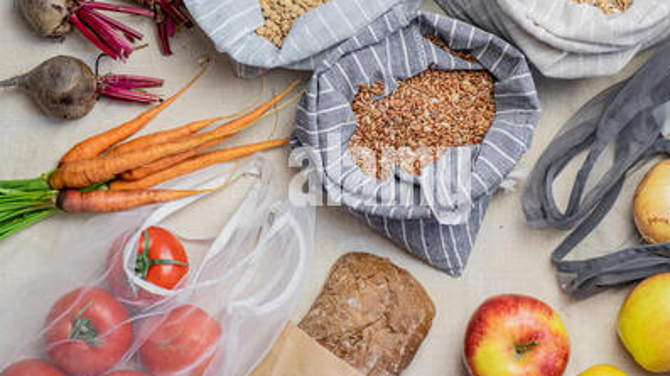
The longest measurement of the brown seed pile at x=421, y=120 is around 4.3 inches.
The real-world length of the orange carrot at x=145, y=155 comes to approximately 7.5 inches.
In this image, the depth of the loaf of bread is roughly 30.9 inches.
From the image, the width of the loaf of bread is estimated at 3.4 inches.
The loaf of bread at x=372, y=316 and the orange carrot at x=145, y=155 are 7.8 inches apart.
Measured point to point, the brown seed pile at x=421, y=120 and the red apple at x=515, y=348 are 6.9 inches apart.
